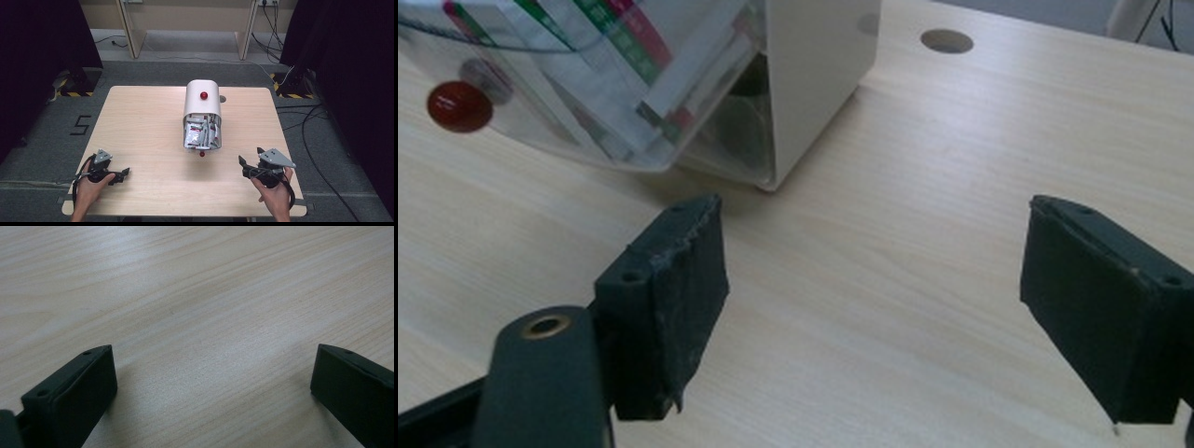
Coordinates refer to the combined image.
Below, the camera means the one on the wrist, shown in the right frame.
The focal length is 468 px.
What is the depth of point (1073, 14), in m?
1.881
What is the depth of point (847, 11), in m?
0.272
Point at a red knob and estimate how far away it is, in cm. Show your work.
Position in the image: (460, 108)
Edges: (440, 125), (477, 89)
Size in pixels = sqrt((477 - 440)^2 + (125 - 89)^2) = 52 px
Physical size: about 1.6 cm
Depth = focal length * physical size / size in pixels = 468 * 1.6 / 52 = 14.4 cm
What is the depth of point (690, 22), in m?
0.158
